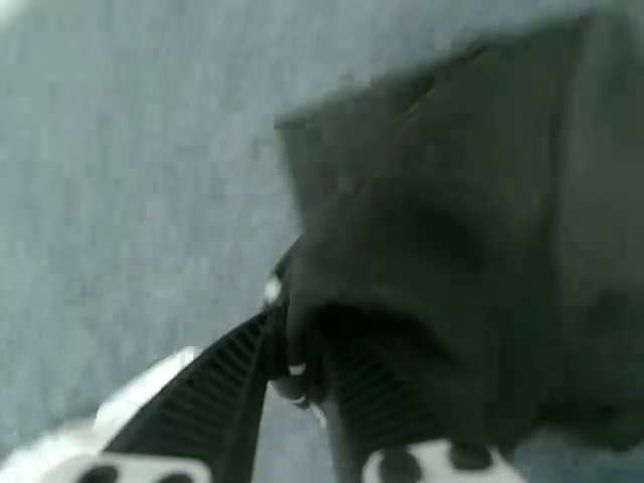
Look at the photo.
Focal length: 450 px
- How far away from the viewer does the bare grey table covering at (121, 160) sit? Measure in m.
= 0.274
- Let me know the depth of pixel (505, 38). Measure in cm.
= 21.5
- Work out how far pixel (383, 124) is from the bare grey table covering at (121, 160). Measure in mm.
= 159
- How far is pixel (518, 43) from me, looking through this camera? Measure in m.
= 0.199
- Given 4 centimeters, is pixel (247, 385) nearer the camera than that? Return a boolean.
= false
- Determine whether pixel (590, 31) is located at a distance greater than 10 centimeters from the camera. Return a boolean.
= true
